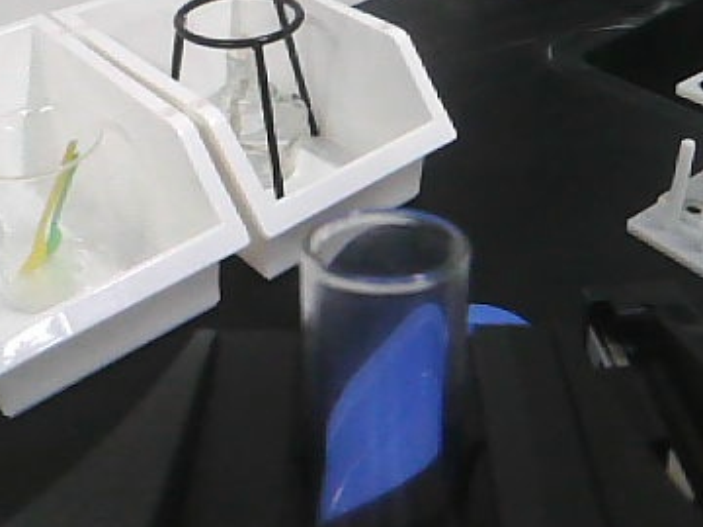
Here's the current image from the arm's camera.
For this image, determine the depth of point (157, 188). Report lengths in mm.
550mm

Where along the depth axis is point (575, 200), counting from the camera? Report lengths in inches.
25.3in

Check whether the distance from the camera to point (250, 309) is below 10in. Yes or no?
no

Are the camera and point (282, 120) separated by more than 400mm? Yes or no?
yes

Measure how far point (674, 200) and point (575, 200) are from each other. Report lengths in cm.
7.3cm

